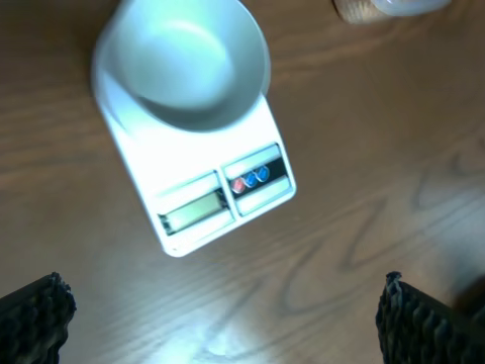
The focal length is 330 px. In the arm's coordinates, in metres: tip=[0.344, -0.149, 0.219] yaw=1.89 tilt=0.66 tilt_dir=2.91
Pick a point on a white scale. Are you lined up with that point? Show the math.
White scale: at (181, 64)
Spot straight below the gripper: (134, 238)
Gap right in the image ~ 0.029 m
Gap up in the image ~ 0.154 m
Image right, in the arm's axes = (cos(yaw), sin(yaw)) = (cos(1.89), sin(1.89)) = (-0.314, 0.949)
Image up, in the arm's axes = (-sin(yaw), cos(yaw)) = (-0.949, -0.314)
Move = gap right * image right + gap up * image up = 0.029 * (-0.314, 0.949) + 0.154 * (-0.949, -0.314) = (-0.155, -0.021) m
New position = tip + move = (0.344, -0.149) + (-0.155, -0.021) = (0.189, -0.170) m
Distance to move = sqrt((-0.155)**2 + (-0.021)**2) = 0.156 m
Lined up (within 0.02 m)? 0.156 >= 0.02, so no
